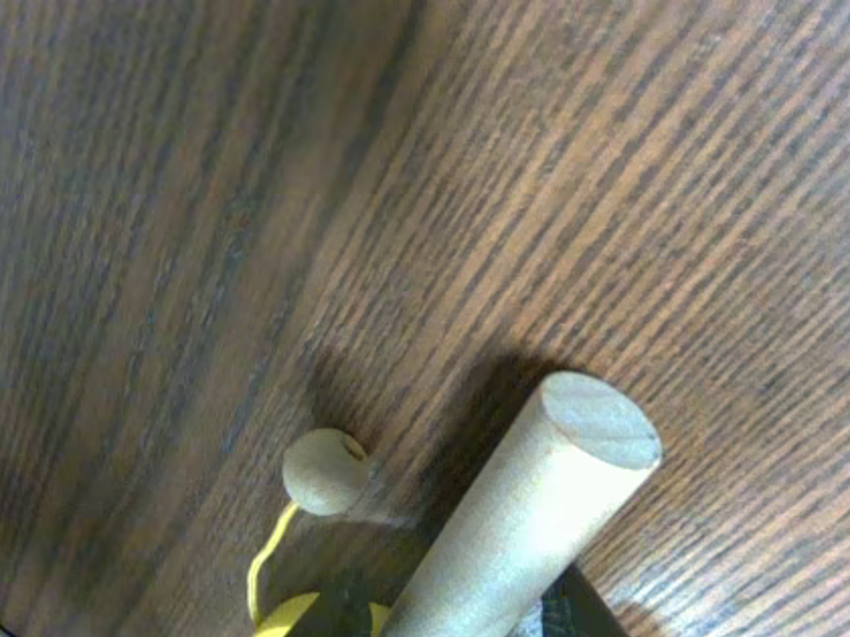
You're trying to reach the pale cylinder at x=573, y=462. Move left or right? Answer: Right.
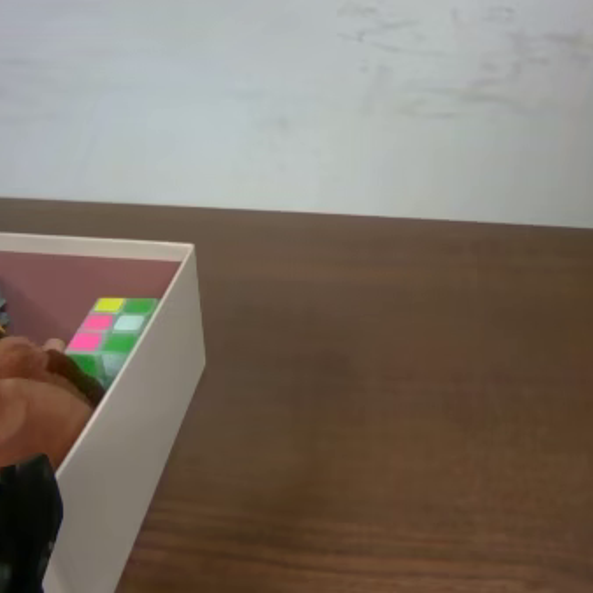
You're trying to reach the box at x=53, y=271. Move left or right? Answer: Left.
